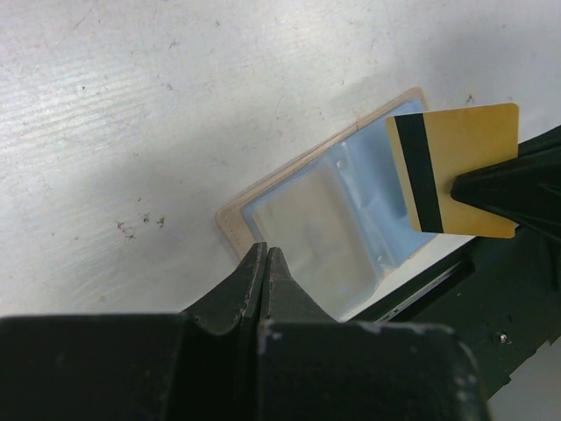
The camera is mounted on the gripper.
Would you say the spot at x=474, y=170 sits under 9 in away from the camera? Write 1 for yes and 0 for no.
1
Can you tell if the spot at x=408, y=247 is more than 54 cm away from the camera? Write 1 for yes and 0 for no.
0
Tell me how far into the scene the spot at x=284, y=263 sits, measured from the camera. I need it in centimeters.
12.0 cm
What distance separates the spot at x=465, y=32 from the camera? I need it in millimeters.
237 mm
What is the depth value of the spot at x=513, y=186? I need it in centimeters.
15.1 cm
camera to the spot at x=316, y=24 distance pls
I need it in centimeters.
19.0 cm
